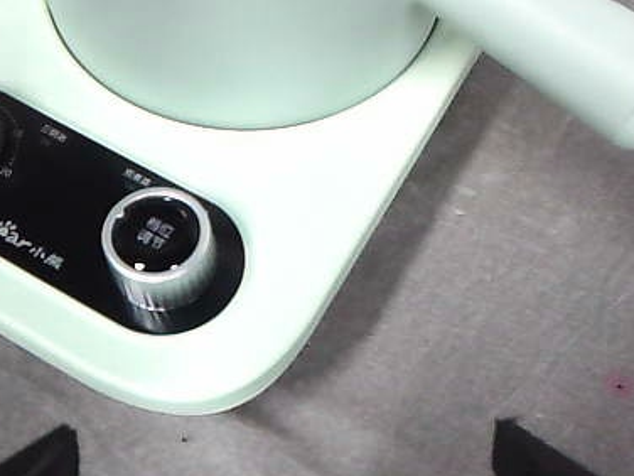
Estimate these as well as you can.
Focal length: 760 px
left/right shift for the steamer at (221, 24)	1.9 cm to the left
gripper line to the steamer at (221, 24), vertical (wrist cam)	5.8 cm up
the steamer at (221, 24) camera distance	22.1 cm
